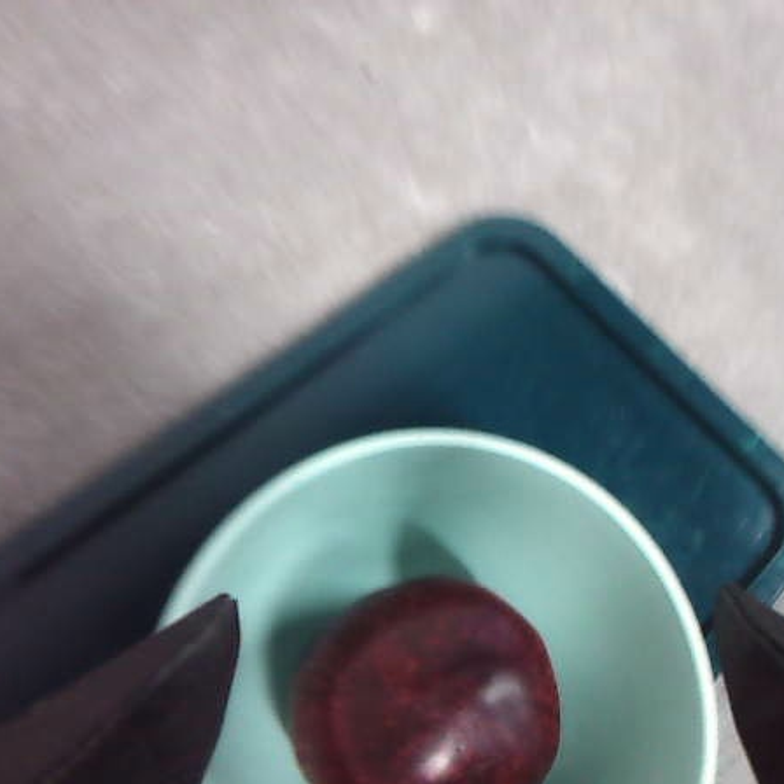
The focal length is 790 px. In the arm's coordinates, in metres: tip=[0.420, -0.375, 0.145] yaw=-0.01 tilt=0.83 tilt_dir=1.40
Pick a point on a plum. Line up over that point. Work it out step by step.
Plum: at (427, 709)
Going straight down, the gripper lands at: (442, 669)
Error right in the image ≈ -0.003 m
Error up in the image ≈ -0.008 m
Image right, in the arm's axes = (cos(yaw), sin(yaw)) = (cos(-0.01), sin(-0.01)) = (1.000, -0.010)
Image up, in the arm's axes = (-sin(yaw), cos(yaw)) = (0.010, 1.000)
Move = error right × image right + error up × image up = -0.003 × (1.000, -0.010) + (-0.008) × (0.010, 1.000) = (-0.003, -0.008) m
New position = tip + move = (0.420, -0.375) + (-0.003, -0.008) = (0.417, -0.383) m
Distance to move = √((-0.003)² + (-0.008)²) = 0.009 m
Lined up before moving (within 0.02 m)? 0.009 < 0.02, so yes
